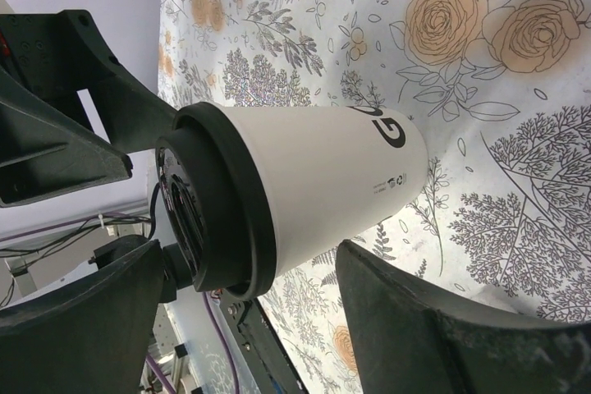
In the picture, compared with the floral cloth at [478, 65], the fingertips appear lower.
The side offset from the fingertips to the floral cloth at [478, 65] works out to 4.0 inches right.
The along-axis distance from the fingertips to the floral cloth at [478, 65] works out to 2.5 inches.
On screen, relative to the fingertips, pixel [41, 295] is lower.
